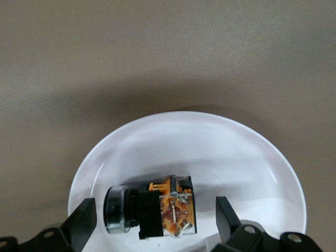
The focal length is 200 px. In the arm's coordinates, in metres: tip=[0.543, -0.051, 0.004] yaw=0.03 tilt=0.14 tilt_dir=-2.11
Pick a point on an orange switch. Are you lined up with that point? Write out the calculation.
Orange switch: pixel (152, 207)
Where the gripper would land: (155, 200)
Offset right in the image ~ -0.001 m
Offset up in the image ~ 0.005 m (as if seen from straight overhead; perspective puts the point's pixel below the landing spot)
Image right, in the arm's axes = (cos(yaw), sin(yaw)) = (cos(0.03), sin(0.03)) = (1.000, 0.030)
Image up, in the arm's axes = (-sin(yaw), cos(yaw)) = (-0.030, 1.000)
Move = offset right * image right + offset up * image up = -0.001 * (1.000, 0.030) + 0.005 * (-0.030, 1.000) = (-0.001, 0.005) m
Goal = tip + move = (0.543, -0.051) + (-0.001, 0.005) = (0.542, -0.046) m
Distance to move = sqrt((-0.001)**2 + 0.005**2) = 0.005 m
Lined up (within 0.02 m)? 0.005 < 0.02, so yes
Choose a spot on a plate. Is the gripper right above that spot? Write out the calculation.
Plate: pixel (220, 152)
Where the gripper would land: (155, 200)
Offset right in the image ~ 0.051 m
Offset up in the image ~ 0.038 m
Image right, in the arm's axes = (cos(yaw), sin(yaw)) = (cos(0.03), sin(0.03)) = (1.000, 0.030)
Image up, in the arm's axes = (-sin(yaw), cos(yaw)) = (-0.030, 1.000)
Move = offset right * image right + offset up * image up = 0.051 * (1.000, 0.030) + 0.038 * (-0.030, 1.000) = (0.050, 0.040) m
Goal = tip + move = (0.543, -0.051) + (0.050, 0.040) = (0.593, -0.011) m
Distance to move = sqrt(0.050**2 + 0.040**2) = 0.064 m
Lined up (within 0.02 m)? 0.064 >= 0.02, so no
